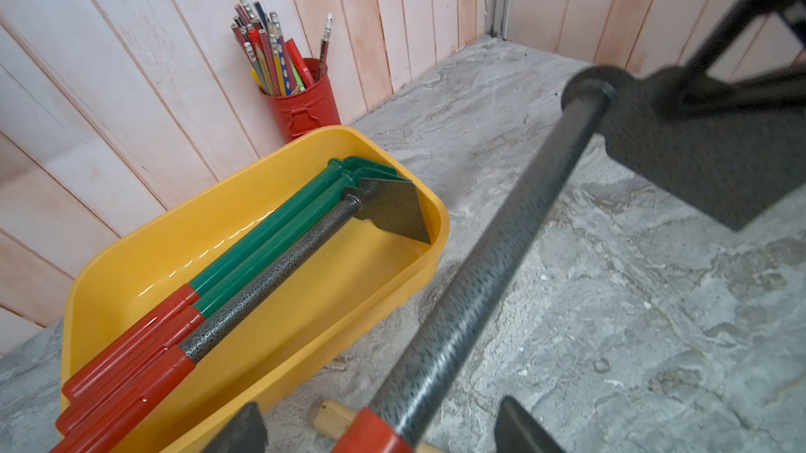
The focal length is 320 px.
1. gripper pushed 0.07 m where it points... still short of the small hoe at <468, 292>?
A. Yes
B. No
B.
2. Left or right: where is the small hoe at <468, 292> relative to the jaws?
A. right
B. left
A.
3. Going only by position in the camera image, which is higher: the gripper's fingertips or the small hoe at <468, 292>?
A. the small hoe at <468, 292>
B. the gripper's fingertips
A.
